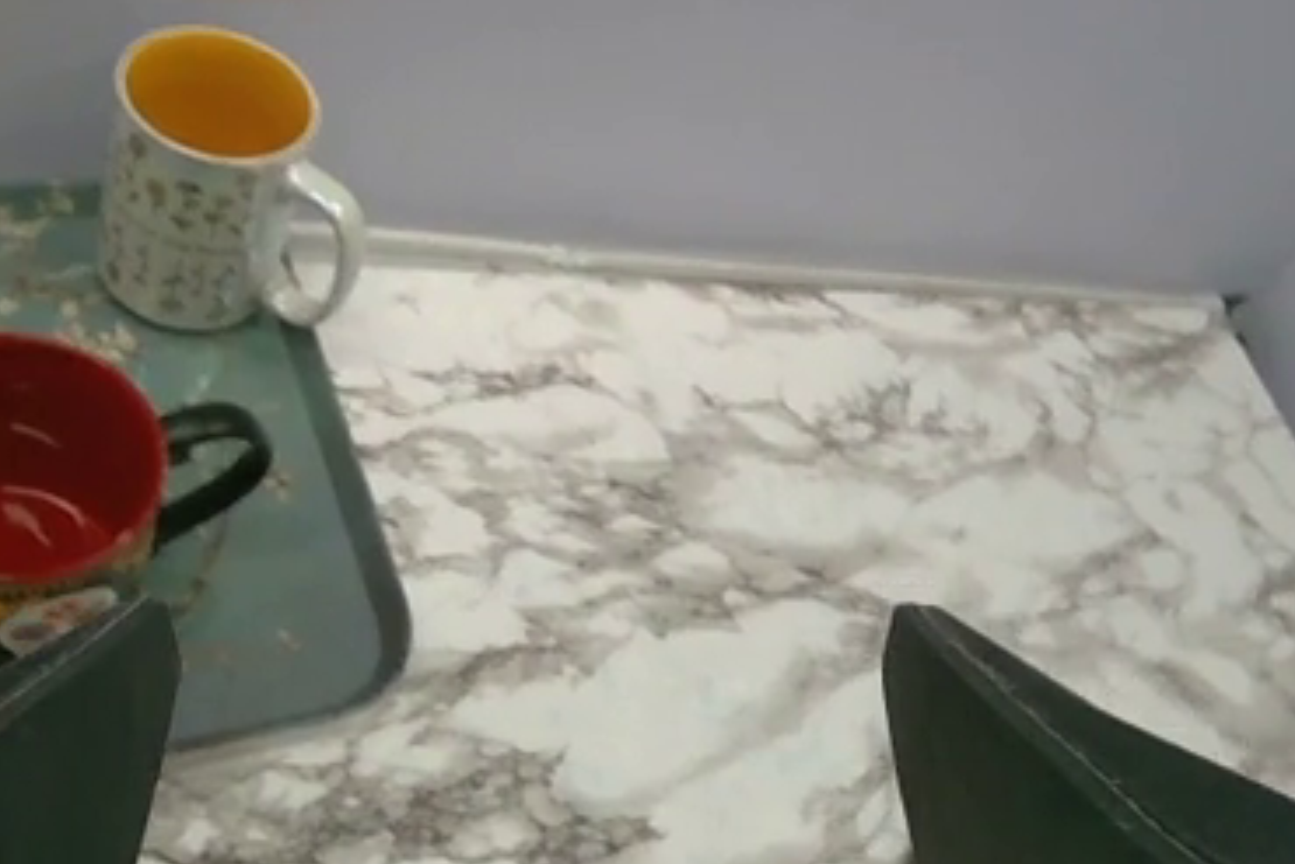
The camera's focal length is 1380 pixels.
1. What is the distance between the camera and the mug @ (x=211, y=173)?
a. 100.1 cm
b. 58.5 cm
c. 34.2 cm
b
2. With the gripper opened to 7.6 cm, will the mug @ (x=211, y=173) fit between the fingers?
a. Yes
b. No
b
